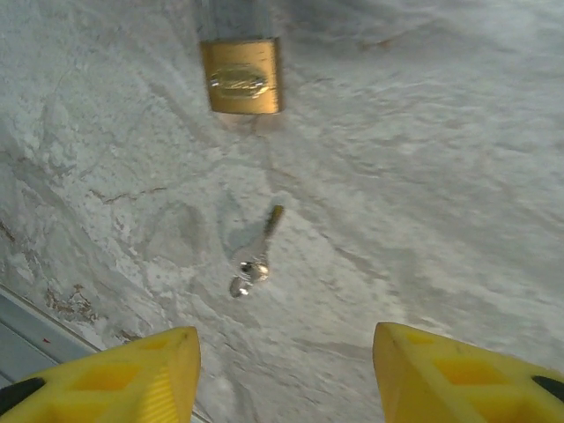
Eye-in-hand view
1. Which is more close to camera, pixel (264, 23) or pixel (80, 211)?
pixel (264, 23)
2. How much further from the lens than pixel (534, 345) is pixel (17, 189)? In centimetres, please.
about 8.1 cm
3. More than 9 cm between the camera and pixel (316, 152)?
yes
